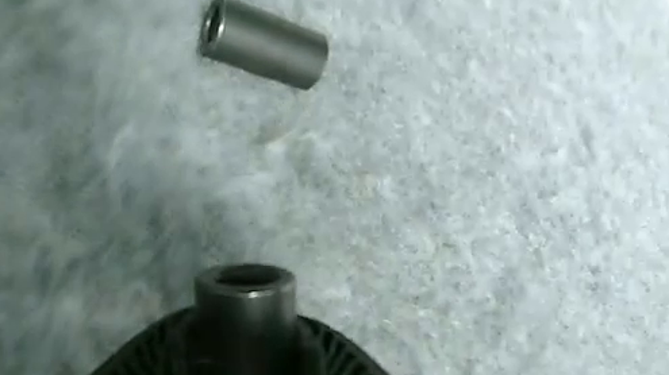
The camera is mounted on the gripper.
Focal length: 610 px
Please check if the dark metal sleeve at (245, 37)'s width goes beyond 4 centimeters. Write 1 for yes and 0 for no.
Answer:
0
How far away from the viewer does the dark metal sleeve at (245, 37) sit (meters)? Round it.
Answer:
0.16
